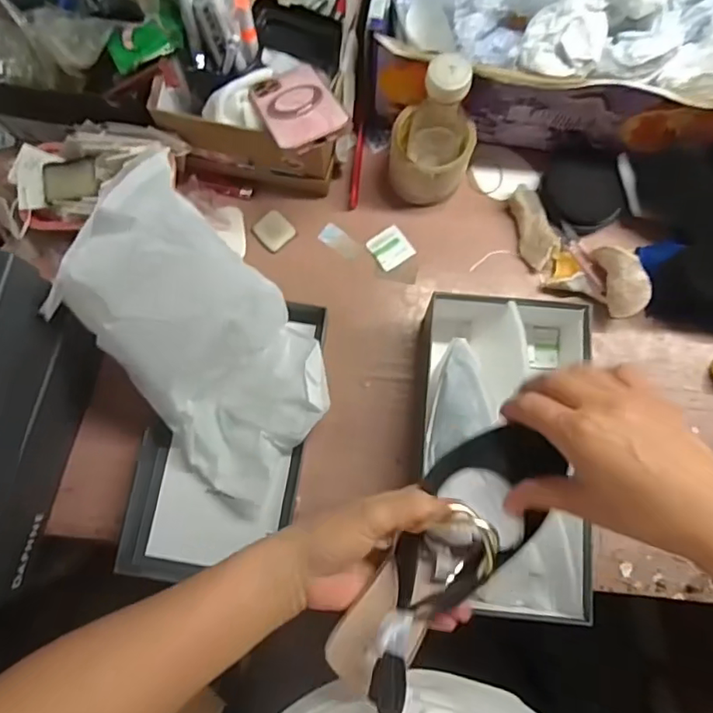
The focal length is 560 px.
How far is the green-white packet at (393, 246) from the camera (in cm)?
66.2
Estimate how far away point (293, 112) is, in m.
0.563
